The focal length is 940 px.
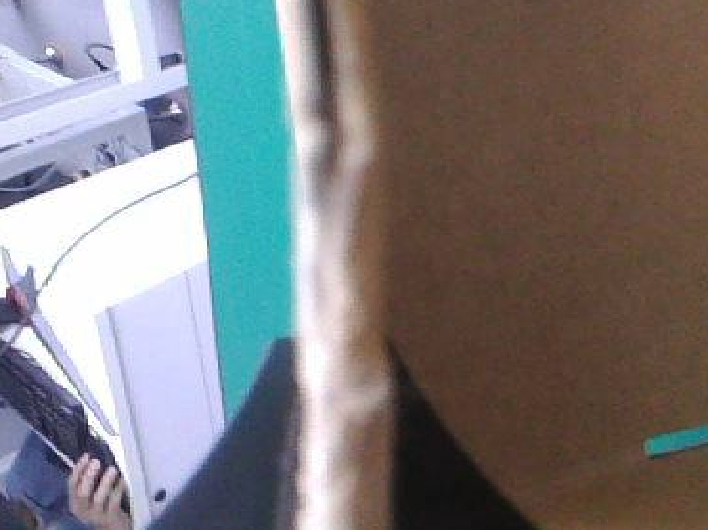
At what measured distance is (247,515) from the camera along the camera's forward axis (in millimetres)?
80

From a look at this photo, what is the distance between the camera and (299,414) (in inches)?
3.84

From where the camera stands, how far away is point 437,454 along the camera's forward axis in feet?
0.297

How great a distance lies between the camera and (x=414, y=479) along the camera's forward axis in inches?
3.39

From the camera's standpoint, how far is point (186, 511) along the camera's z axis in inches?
3.23
